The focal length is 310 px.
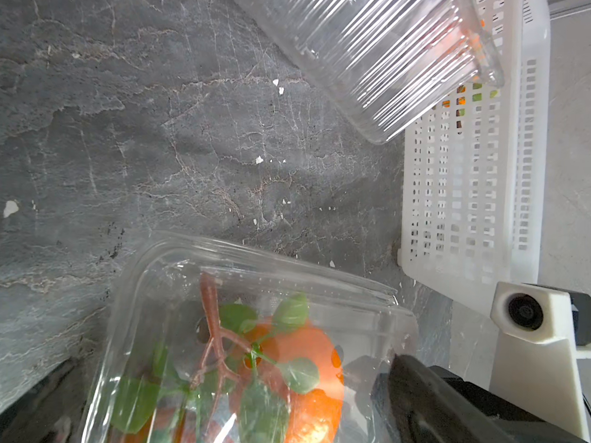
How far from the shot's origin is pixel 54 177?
11.2cm

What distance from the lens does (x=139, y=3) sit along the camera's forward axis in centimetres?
13.3

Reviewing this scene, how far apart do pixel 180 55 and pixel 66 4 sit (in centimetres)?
5.4

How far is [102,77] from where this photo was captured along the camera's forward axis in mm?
123

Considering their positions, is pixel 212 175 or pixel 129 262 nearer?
pixel 129 262

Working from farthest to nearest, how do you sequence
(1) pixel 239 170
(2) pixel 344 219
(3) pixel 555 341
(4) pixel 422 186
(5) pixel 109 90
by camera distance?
(4) pixel 422 186
(2) pixel 344 219
(3) pixel 555 341
(1) pixel 239 170
(5) pixel 109 90

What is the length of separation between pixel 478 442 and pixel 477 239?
0.28 metres

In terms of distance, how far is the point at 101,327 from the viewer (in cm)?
13.3

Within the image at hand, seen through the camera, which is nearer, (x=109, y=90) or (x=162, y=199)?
(x=109, y=90)

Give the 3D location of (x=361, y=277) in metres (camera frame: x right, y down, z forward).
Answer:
(0.061, 0.051, 0.332)

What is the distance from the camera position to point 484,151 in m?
0.32

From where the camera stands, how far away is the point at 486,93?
31.4 cm

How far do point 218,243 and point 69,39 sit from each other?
0.390 ft

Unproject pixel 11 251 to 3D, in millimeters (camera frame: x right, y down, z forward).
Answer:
(-108, 11, 103)

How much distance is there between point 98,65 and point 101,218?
6.4 centimetres

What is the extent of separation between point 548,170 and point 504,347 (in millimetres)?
456

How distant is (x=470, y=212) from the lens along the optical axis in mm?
330

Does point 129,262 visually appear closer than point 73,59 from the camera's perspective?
No

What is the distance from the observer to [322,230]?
270 mm

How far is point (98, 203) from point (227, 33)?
11.9 centimetres

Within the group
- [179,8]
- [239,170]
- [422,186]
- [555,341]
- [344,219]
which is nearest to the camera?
[179,8]

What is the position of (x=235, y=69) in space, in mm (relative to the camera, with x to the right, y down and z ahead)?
(-37, -87, 183)

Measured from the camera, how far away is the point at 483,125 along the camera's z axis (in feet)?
1.04
